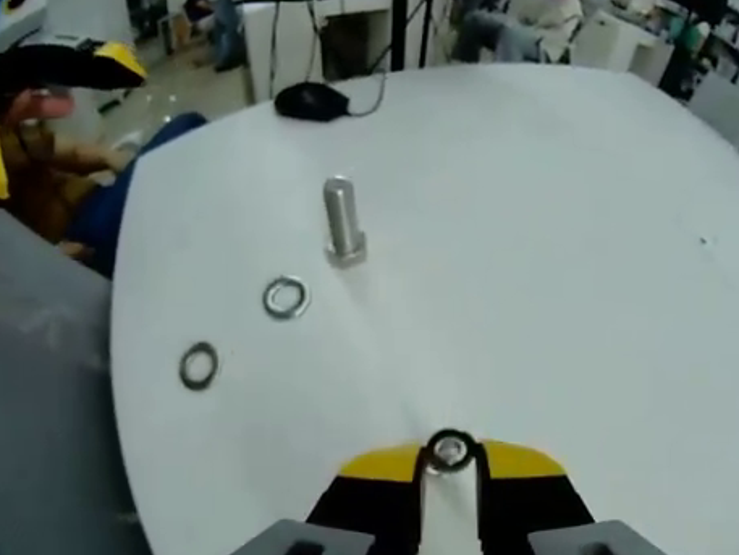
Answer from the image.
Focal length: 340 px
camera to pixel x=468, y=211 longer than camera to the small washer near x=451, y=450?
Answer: yes
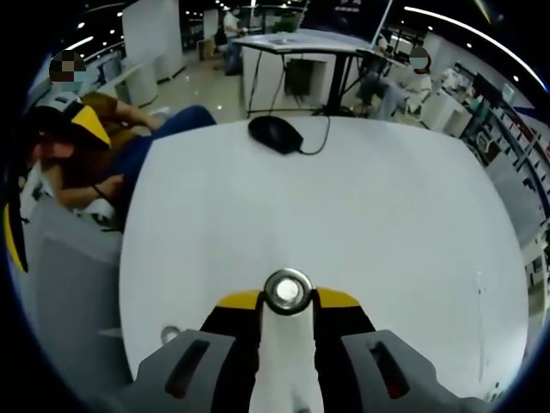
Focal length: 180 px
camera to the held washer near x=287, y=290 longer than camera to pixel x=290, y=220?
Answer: no
